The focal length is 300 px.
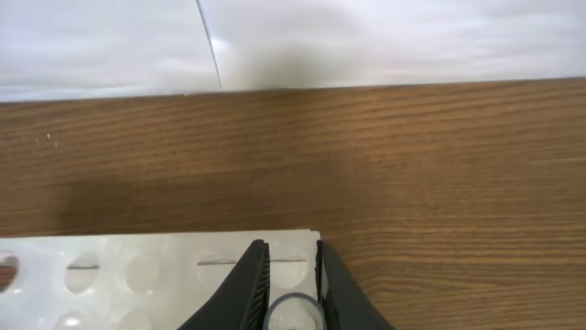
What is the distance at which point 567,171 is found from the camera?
0.250 meters

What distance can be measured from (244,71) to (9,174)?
20.7 cm

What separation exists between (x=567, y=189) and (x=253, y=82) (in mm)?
279

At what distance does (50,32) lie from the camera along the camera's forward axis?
0.685 feet

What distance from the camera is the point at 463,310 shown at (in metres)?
0.205

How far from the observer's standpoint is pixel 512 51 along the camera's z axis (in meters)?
0.253

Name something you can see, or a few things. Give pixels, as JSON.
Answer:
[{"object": "test tube", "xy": [293, 314]}]

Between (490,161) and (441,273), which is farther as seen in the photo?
(490,161)

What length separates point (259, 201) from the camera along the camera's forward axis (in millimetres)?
234

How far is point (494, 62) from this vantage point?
10.41 inches

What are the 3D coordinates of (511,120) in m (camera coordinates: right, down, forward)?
(0.199, -0.043, 0.270)

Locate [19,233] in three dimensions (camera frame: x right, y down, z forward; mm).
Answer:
(-203, 49, 220)

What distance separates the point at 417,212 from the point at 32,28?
30.9 centimetres

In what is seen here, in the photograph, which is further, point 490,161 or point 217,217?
point 490,161

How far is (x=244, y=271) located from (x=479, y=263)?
209mm

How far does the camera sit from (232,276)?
7.6 cm

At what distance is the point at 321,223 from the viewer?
22.8 cm

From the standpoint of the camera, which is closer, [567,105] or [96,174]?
[96,174]
